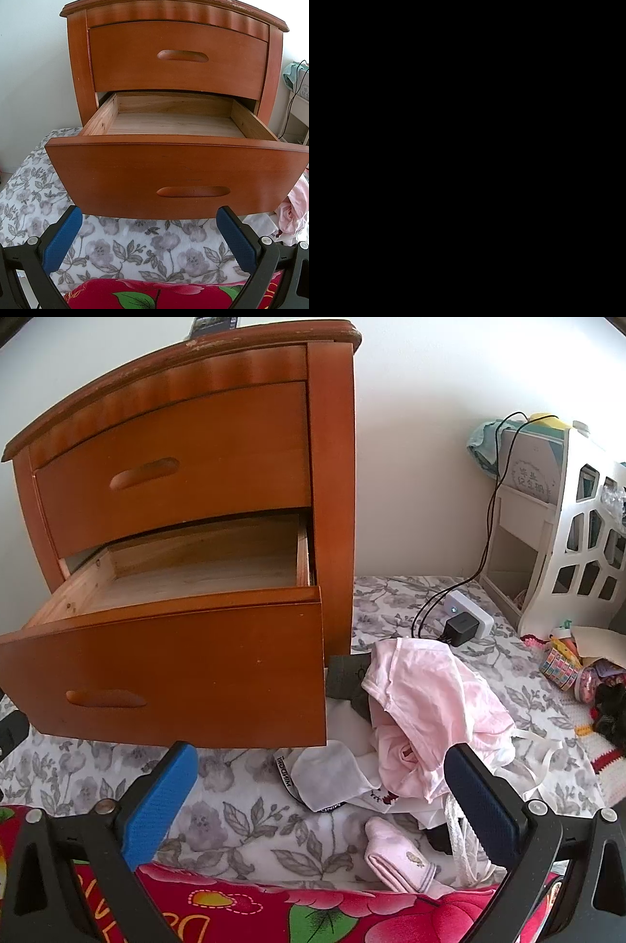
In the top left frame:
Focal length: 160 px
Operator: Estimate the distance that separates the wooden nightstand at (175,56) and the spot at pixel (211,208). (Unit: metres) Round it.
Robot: 0.28 metres
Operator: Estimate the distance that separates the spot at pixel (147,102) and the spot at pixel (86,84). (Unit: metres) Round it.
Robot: 0.19 metres
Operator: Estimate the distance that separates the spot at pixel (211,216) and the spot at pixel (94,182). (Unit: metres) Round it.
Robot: 0.19 metres
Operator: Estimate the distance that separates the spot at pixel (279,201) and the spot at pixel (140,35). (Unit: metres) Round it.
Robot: 0.40 metres
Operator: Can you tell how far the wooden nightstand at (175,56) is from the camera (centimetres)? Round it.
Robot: 27 centimetres
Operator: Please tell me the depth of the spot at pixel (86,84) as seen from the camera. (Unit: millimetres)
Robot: 296 millimetres
